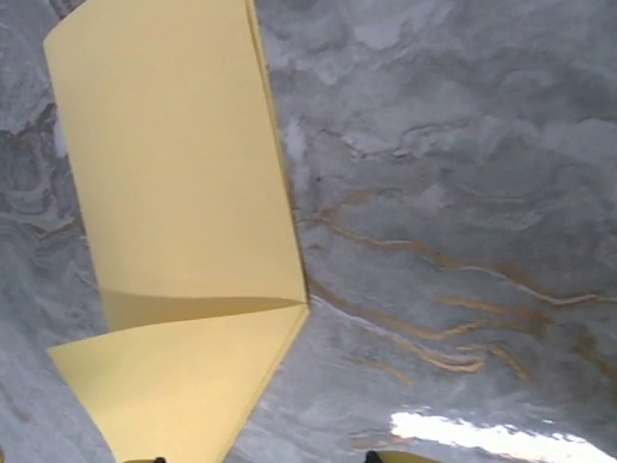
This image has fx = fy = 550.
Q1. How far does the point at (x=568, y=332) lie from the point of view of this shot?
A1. 10.0 centimetres

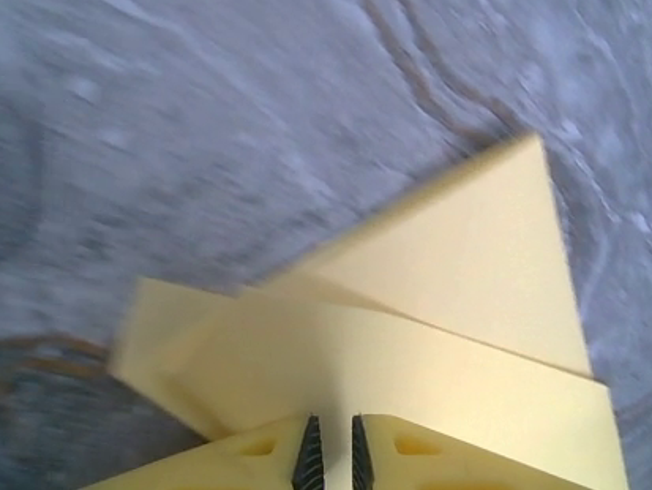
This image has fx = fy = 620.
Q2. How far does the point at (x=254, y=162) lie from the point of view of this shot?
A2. 8.6 centimetres

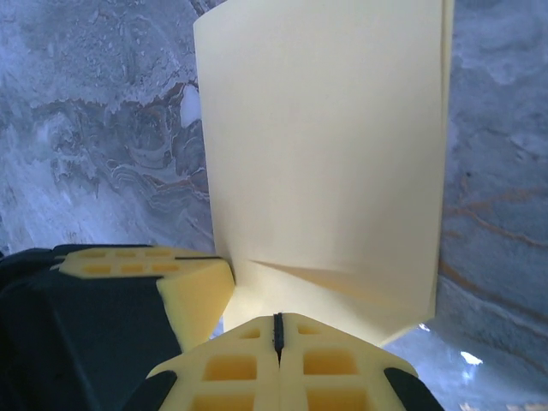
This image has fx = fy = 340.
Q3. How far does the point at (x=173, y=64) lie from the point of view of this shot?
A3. 15.0 centimetres

